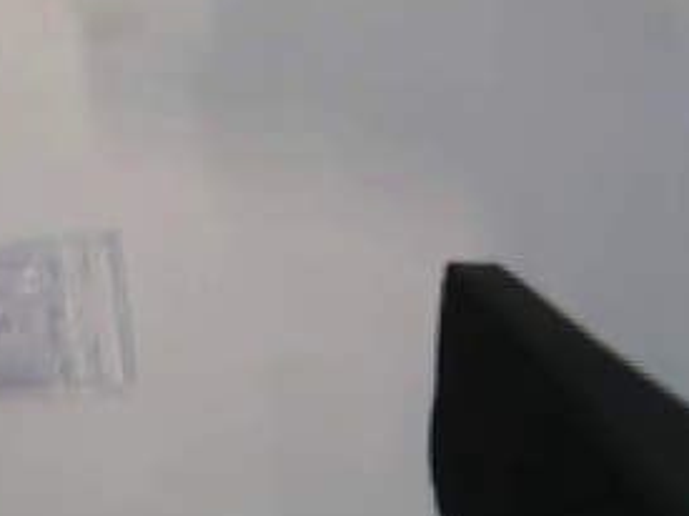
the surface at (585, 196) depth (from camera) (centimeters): 30
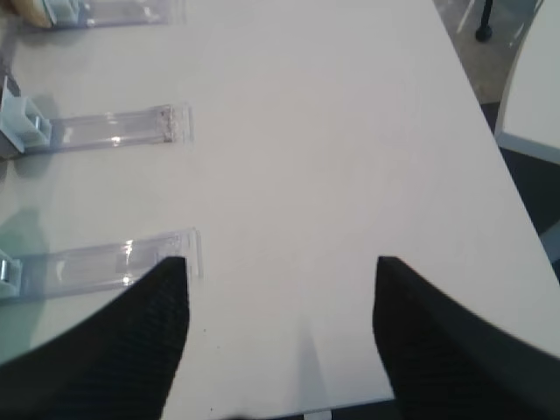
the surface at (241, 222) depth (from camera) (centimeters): 34
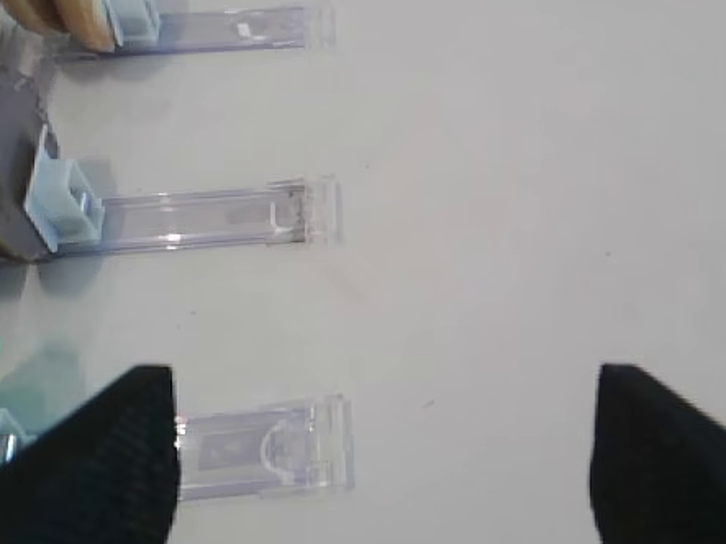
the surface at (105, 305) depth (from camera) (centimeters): 38
